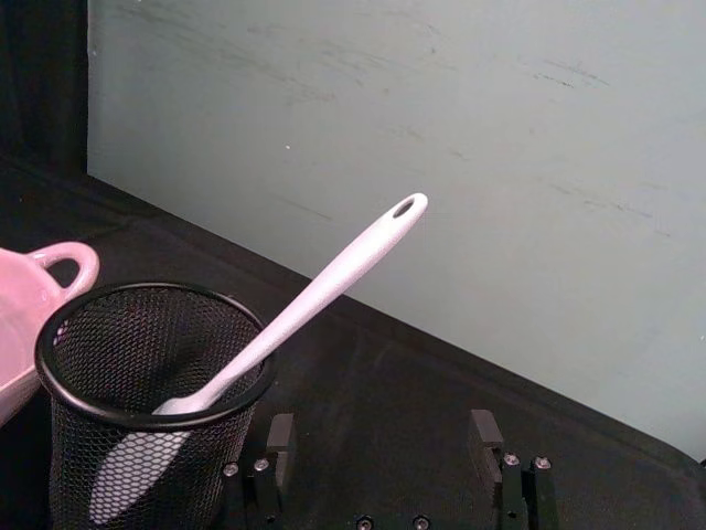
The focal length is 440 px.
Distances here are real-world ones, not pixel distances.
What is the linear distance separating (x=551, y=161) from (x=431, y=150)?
17.4 cm

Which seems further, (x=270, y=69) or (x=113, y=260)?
(x=270, y=69)

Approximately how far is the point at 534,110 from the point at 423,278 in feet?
1.025

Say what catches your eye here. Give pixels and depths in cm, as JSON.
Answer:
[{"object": "spoon", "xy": [320, 293], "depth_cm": 17.7}, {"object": "cup", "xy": [150, 398], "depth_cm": 22.5}]

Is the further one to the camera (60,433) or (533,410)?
(533,410)

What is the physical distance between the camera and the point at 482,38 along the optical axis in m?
0.599

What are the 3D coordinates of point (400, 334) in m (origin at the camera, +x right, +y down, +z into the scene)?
(0.046, 0.064, 0.409)

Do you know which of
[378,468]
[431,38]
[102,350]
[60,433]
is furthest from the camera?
[431,38]

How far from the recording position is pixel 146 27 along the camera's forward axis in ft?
2.454

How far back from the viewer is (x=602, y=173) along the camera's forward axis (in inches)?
24.15

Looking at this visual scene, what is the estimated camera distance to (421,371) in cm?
37.3

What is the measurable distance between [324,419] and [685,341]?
63.8cm

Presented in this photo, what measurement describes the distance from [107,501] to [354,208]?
62.0cm

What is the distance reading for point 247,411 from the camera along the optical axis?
0.168 metres

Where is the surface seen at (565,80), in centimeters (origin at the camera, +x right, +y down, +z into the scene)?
(29.0, -25.3, 58.7)

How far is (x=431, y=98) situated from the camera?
0.647 meters

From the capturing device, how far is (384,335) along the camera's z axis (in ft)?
1.311

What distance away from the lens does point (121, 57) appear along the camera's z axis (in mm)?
784
